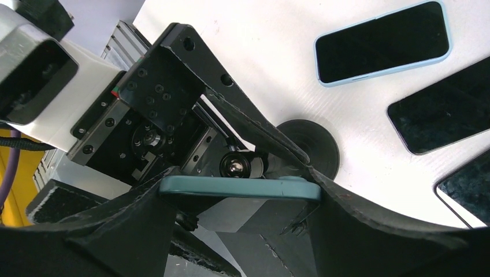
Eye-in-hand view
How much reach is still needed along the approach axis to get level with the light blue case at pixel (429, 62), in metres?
Roughly 0.178 metres ahead of the tips.
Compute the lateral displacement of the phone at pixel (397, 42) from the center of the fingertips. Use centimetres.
About 19.2 centimetres right.
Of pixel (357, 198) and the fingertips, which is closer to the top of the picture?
The fingertips are closer to the top edge than pixel (357, 198).
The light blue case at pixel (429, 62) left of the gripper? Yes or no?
No
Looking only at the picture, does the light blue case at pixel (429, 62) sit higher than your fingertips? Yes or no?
Yes.
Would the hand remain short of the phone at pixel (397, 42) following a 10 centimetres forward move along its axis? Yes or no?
Yes
